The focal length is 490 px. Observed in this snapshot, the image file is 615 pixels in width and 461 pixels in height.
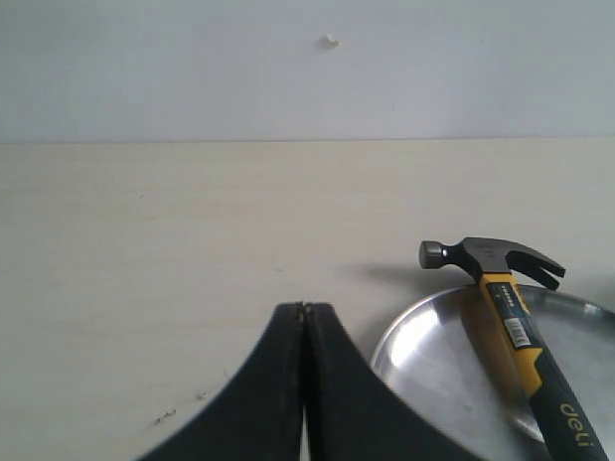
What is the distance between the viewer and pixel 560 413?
30.1 centimetres

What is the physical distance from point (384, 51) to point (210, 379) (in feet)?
1.30

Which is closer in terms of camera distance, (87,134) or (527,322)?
(527,322)

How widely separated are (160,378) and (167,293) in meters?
0.08

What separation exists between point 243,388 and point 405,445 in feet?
0.09

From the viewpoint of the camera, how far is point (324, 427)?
0.07 metres

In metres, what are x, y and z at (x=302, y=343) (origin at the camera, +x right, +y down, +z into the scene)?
(-0.001, 0.022, 0.096)

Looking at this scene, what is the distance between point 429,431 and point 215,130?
0.55 metres

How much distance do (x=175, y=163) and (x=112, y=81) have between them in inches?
4.24

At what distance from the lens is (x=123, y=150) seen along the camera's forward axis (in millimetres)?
561

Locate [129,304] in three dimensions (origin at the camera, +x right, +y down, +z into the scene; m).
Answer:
(-0.139, 0.057, 0.384)

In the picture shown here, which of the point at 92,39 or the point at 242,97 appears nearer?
the point at 92,39

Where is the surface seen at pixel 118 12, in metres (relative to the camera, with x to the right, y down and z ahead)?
(-0.187, -0.216, 0.477)

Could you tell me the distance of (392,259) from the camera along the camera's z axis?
44.6 centimetres

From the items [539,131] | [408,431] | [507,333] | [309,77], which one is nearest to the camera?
[408,431]

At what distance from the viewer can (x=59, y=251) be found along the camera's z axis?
0.42 meters

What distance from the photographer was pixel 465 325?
386 mm

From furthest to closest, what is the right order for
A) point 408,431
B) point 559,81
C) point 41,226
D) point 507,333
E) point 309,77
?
point 559,81, point 309,77, point 41,226, point 507,333, point 408,431

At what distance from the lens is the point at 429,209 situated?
51.1cm

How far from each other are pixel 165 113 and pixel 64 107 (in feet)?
0.35

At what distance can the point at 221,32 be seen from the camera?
50.5 cm

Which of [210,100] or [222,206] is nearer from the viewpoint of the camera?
[222,206]

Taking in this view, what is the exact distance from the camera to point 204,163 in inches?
21.72
